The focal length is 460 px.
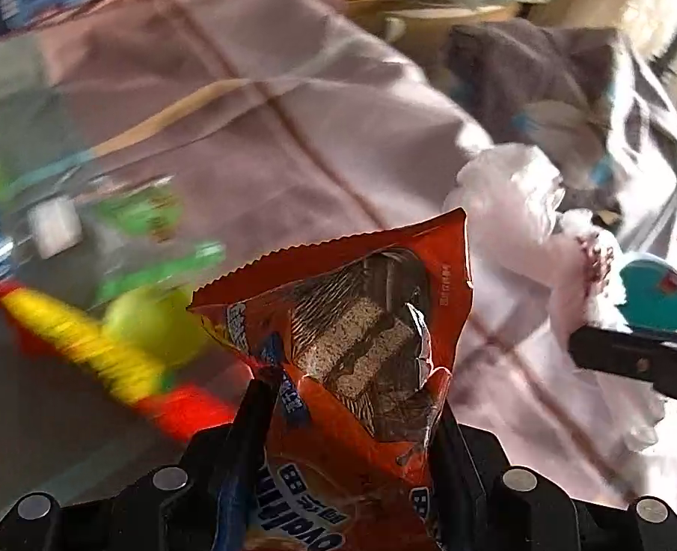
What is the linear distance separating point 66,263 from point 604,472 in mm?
362

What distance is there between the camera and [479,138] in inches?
13.78

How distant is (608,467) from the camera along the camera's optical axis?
24.1cm

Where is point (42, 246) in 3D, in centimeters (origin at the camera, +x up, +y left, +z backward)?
(1.6, 16.1, -21.3)

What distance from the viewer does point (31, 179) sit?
0.901 feet

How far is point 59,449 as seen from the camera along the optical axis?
0.190m

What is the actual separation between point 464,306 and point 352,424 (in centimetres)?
4.1

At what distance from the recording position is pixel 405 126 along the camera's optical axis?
34.3 cm

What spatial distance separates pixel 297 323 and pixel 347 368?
0.014 metres

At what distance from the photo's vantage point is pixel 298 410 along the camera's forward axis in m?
0.085

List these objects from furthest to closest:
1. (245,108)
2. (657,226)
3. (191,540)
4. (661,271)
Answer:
(657,226), (661,271), (245,108), (191,540)

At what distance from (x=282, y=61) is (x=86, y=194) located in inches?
8.03

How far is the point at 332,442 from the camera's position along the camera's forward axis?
8.2 centimetres

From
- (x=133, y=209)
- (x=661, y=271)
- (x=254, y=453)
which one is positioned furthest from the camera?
(x=661, y=271)

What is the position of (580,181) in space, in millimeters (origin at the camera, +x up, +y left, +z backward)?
(105, -267, -452)

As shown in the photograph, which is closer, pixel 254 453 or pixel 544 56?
pixel 254 453

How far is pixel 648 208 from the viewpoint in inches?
20.67

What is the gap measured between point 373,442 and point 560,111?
52.5cm

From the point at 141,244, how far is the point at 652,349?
251 mm

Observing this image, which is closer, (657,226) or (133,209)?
(133,209)

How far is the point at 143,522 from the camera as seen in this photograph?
60mm

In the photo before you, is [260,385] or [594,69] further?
[594,69]

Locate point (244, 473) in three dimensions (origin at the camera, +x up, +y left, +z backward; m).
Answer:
(-0.037, 0.018, -0.080)
